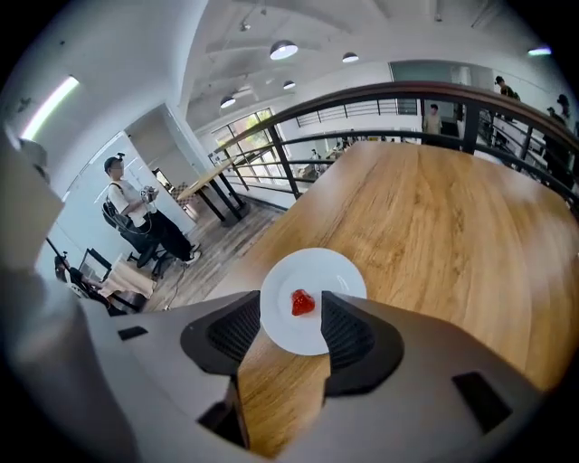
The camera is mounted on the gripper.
(1) Need to know the nearer one: the surface at (243, 126) or the surface at (204, 161). Format: JSON
Solution: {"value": "surface at (204, 161)"}
(2) What is the distance between the surface at (316, 116) and the surface at (306, 125), measured point to point, in feet? Format: JSON
Solution: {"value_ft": 2.3}
(3) Which would the camera see as farther away: the surface at (318, 120) or the surface at (279, 118)? Format: JSON
Solution: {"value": "surface at (318, 120)"}
(4) Tell me the distance from the viewpoint to the surface at (219, 130). Measure in feet. Format: JSON
Solution: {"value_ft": 13.7}
(5) Estimate the camera's range to the surface at (316, 116). Measure in feet. Format: JSON
Solution: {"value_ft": 14.9}
(6) Where along the depth axis is the surface at (306, 125), counting from the camera, in feet? Format: JSON
Solution: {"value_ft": 16.9}
